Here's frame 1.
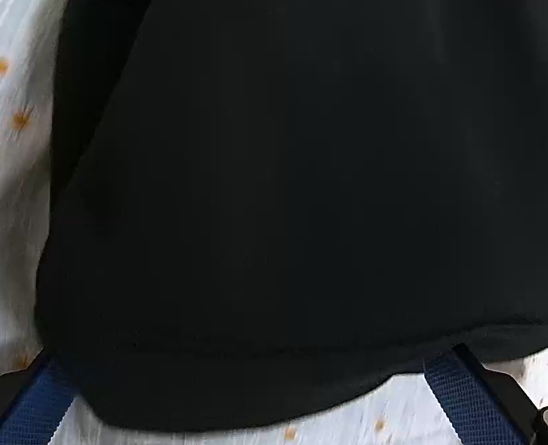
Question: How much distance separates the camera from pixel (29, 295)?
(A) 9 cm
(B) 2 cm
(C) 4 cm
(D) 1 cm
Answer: A

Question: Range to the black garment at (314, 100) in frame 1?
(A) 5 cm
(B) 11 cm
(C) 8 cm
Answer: C

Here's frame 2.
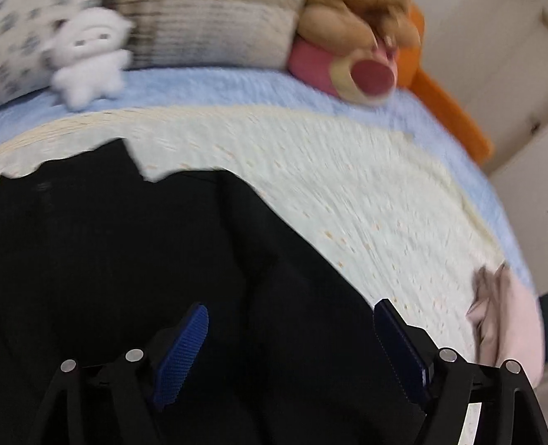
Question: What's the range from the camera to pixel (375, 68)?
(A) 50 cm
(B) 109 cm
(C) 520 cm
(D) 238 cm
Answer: A

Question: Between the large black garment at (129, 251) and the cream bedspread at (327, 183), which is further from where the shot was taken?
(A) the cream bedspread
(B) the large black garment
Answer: A

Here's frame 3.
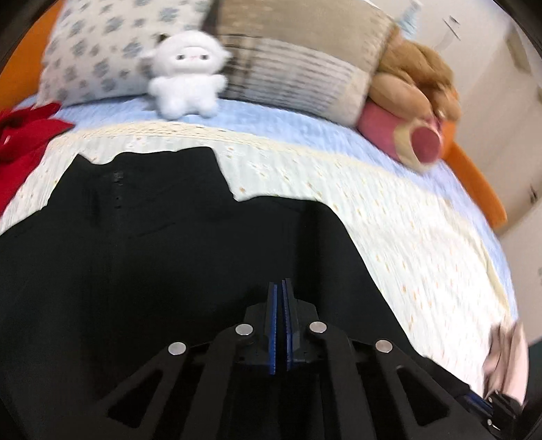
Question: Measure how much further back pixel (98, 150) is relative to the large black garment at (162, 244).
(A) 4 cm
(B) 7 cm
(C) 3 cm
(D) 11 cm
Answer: A

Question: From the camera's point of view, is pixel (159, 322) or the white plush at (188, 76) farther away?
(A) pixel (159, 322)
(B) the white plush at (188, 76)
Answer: B

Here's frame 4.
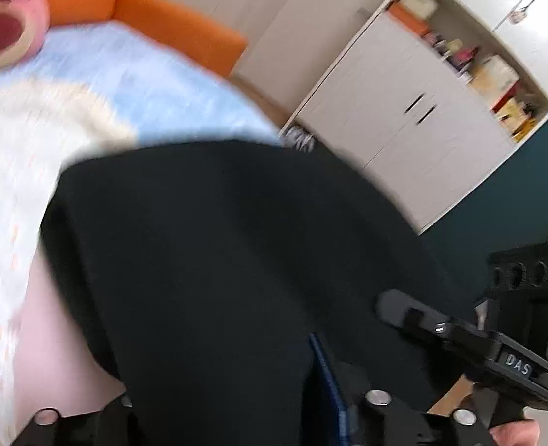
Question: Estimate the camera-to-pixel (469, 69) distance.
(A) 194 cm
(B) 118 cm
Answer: B

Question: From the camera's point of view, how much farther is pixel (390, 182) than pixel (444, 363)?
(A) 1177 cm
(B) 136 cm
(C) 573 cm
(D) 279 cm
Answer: B

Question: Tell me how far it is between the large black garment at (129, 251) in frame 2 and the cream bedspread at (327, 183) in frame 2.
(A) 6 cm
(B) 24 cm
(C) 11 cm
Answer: B

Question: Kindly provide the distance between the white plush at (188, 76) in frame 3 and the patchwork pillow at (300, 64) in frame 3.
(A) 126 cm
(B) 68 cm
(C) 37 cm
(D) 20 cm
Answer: D

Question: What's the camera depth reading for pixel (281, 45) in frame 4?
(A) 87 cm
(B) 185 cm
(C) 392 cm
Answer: B

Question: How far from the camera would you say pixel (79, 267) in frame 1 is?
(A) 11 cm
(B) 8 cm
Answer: B

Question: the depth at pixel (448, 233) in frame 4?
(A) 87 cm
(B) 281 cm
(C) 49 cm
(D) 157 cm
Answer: D

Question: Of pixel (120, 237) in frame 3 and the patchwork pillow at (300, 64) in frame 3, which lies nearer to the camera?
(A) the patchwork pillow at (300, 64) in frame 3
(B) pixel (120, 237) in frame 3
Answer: B

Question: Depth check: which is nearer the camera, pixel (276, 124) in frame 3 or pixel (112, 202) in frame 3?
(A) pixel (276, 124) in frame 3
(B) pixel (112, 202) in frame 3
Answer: B

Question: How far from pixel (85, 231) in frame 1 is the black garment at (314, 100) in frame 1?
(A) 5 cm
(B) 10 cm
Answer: A

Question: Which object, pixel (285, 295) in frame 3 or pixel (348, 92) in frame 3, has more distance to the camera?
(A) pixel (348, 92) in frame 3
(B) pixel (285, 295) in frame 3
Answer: A

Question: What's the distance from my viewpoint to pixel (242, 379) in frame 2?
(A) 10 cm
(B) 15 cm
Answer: B

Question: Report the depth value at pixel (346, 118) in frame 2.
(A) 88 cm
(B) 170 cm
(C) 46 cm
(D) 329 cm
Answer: C

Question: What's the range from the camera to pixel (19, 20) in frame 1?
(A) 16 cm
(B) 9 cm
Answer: B

